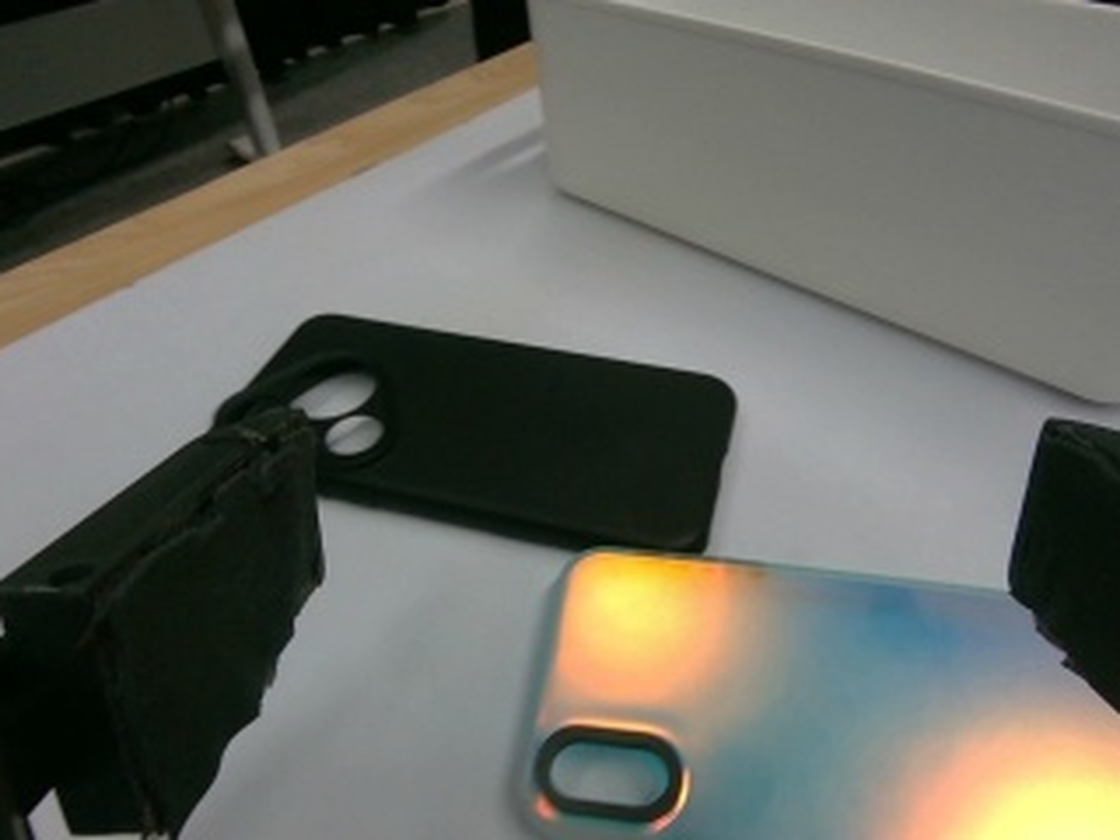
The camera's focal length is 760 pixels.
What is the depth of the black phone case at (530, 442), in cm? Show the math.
True size: about 16.1 cm
Opposite edges: (235, 395), (719, 473)
Size in the image = sqrt((719 - 235)^2 + (473 - 395)^2) = 490 px
Distance = focal length * true size / size in the image = 760 * 16.1 / 490 = 25.0 cm
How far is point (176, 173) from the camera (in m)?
1.734
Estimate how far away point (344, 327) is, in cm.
28.1
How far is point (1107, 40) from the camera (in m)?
0.267
